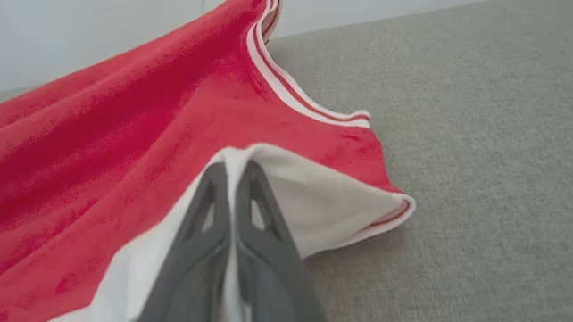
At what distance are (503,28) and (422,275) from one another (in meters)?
0.234

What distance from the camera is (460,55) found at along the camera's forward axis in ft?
0.982

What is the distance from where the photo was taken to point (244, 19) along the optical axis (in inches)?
11.55

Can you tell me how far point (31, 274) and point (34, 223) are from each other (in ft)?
0.135

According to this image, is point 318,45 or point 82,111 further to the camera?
point 318,45

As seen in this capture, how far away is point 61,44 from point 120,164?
0.404 meters

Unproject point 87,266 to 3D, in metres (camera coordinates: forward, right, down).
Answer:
(0.172, -0.081, 0.043)

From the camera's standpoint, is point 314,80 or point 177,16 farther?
point 177,16

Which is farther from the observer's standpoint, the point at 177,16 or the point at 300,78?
the point at 177,16

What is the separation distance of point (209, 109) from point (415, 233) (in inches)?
5.27

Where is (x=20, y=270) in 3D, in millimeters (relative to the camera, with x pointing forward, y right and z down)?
(174, -112, 46)

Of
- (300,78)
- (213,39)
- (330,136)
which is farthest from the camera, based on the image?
(300,78)

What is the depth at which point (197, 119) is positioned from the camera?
0.803 ft

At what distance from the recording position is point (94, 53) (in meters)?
0.562

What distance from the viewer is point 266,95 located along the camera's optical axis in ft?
0.898

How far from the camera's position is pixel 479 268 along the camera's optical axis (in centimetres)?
17.0

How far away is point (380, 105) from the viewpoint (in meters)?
0.262

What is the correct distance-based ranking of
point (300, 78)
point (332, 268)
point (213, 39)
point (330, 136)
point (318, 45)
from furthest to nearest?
point (318, 45) → point (300, 78) → point (213, 39) → point (330, 136) → point (332, 268)

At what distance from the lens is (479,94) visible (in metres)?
0.257

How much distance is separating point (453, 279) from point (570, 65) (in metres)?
0.180

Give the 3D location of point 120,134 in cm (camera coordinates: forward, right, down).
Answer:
(24.9, -9.7, -1.6)

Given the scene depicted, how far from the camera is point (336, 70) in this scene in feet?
1.020

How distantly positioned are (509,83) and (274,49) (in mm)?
177
